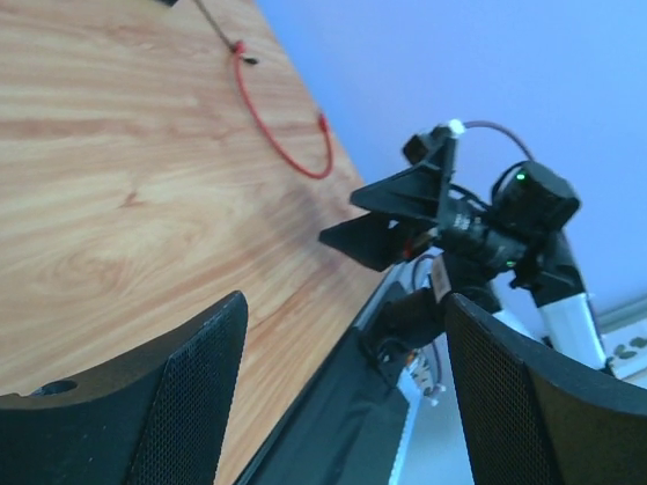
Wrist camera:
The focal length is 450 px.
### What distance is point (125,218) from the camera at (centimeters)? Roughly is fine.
Close to 33cm.

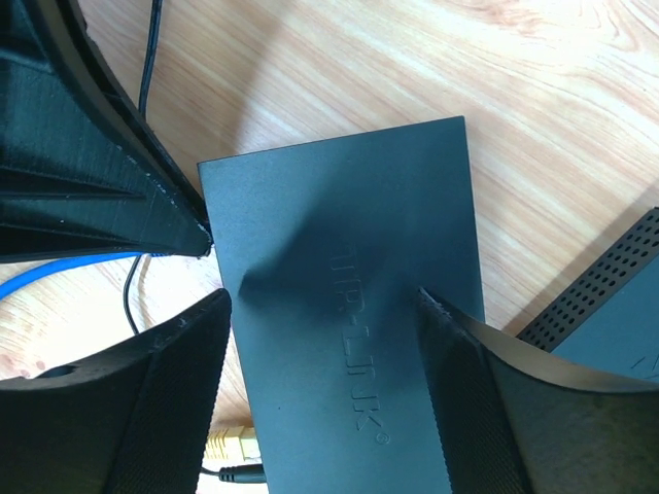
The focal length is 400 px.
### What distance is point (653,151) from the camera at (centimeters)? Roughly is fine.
Close to 15cm.

